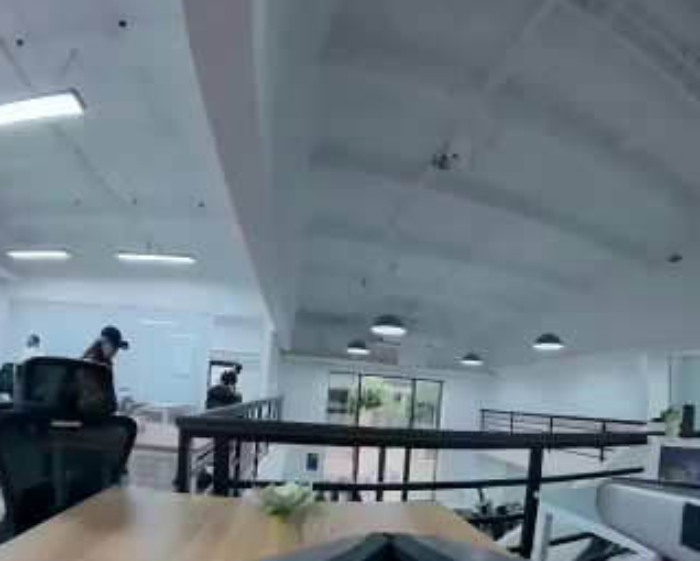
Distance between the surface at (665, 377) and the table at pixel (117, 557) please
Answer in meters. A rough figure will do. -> 8.2
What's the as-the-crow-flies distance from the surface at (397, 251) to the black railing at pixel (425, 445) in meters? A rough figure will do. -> 4.7
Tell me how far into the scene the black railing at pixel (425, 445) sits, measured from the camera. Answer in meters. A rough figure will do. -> 1.2
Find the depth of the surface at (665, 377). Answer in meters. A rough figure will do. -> 4.8
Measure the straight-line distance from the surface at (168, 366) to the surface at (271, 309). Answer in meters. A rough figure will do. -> 2.7
